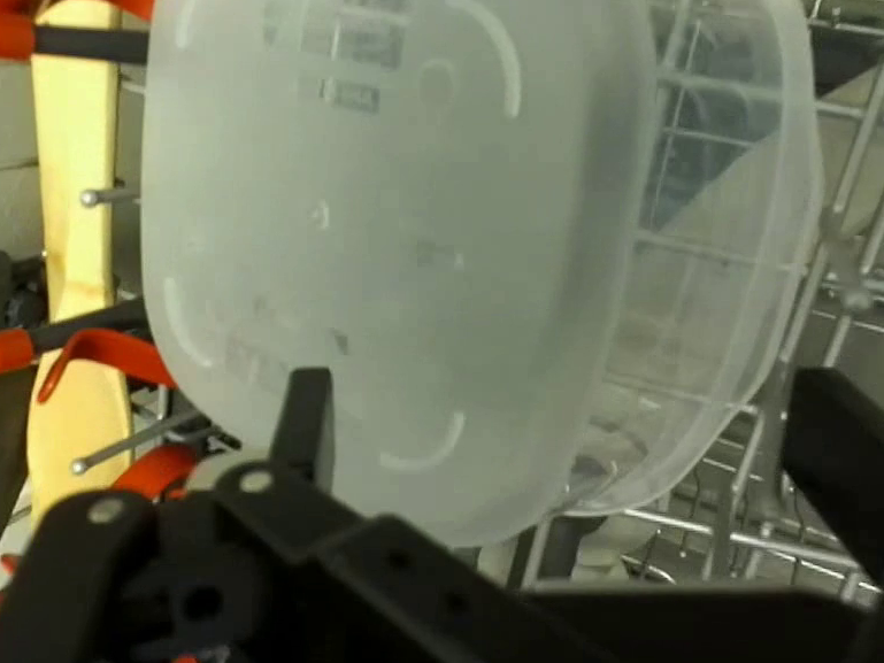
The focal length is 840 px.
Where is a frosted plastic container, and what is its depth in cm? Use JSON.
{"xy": [416, 201], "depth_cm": 17.4}
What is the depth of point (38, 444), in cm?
36.4
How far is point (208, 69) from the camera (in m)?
0.200
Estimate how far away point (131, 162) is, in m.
0.323
